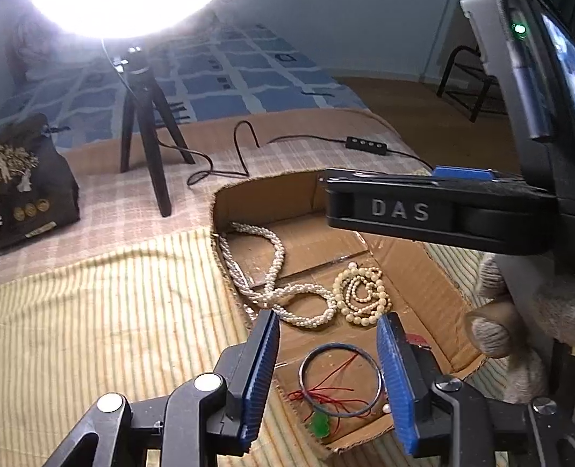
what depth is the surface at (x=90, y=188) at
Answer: 41.6 centimeters
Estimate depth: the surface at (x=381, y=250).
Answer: 35.3 centimeters
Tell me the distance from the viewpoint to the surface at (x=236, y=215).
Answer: 35.8 centimeters
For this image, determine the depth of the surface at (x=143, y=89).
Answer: 33.1 centimeters
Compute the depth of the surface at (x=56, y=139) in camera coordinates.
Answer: 52.0 centimeters
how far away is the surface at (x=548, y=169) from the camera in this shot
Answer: 8.2 centimeters
